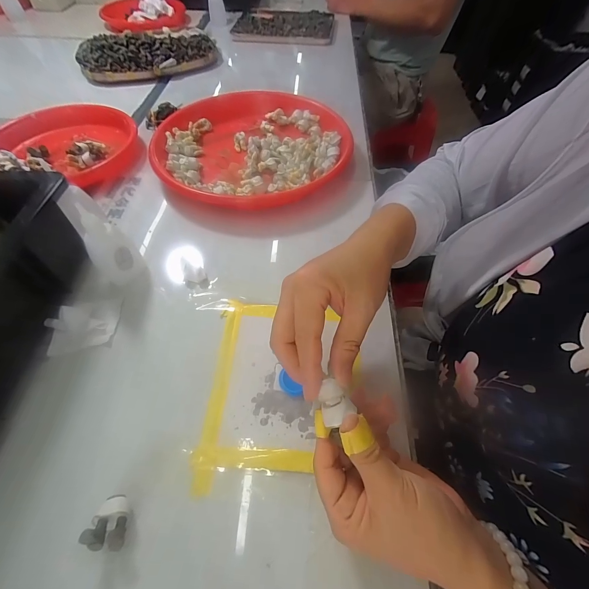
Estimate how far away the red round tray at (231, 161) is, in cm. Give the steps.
Opposite edges: (148, 150), (353, 150)
Real size ~ 31.6 cm
Apparent size = 353 - 148 = 205 px
Focal length ~ 300 px
Depth = focal length * real size / apparent size = 300 * 31.6 / 205 = 46.2 cm
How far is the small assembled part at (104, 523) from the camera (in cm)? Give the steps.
Opposite edges: (126, 497), (87, 549)
Real size ~ 4.5 cm
Apparent size = sqrt((126 - 87)**2 + (549 - 497)**2) = 65 px
Depth = focal length * real size / apparent size = 300 * 4.5 / 65 = 20.8 cm
